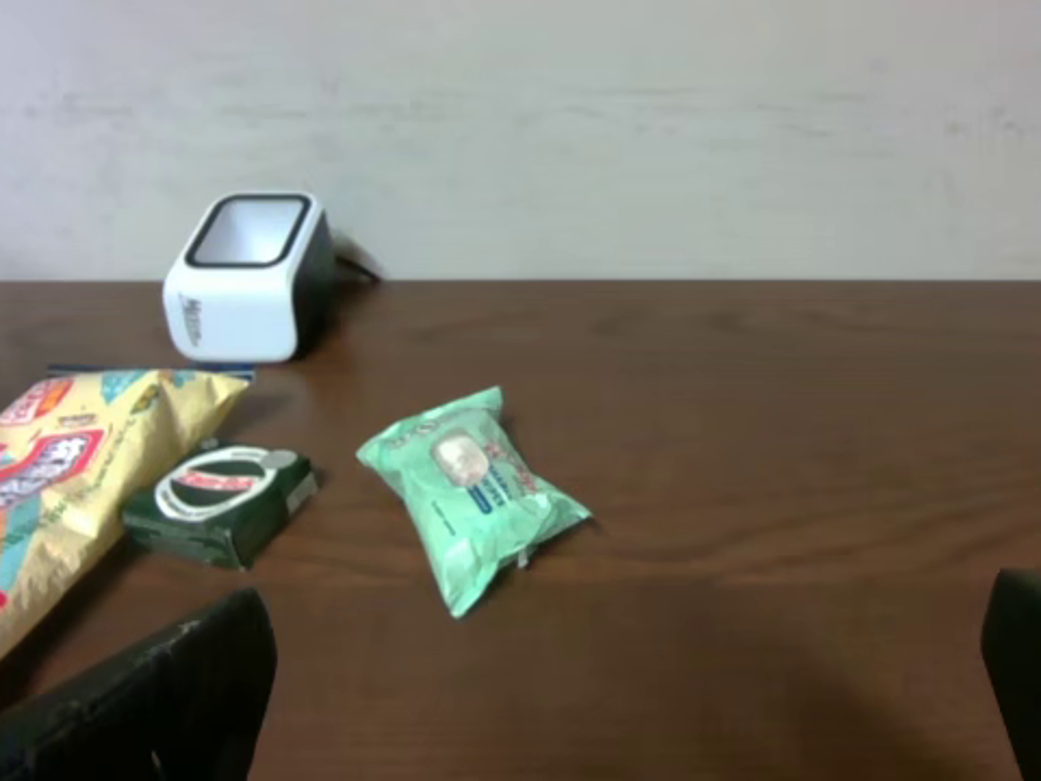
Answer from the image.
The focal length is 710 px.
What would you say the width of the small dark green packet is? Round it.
7 cm
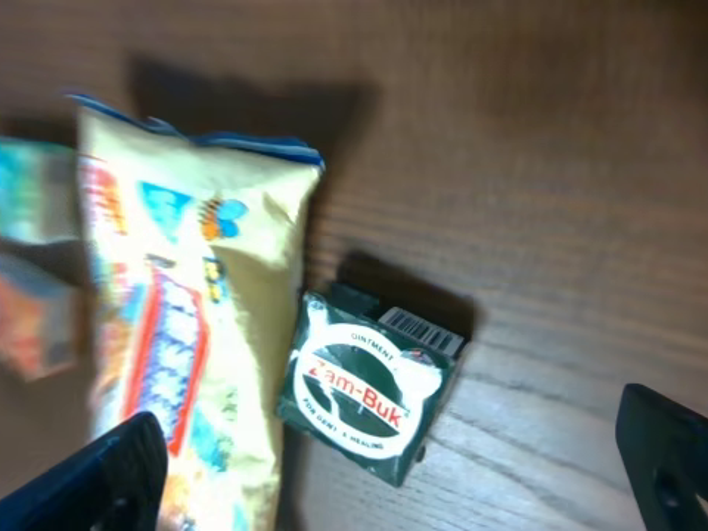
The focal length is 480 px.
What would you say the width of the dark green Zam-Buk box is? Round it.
6 cm
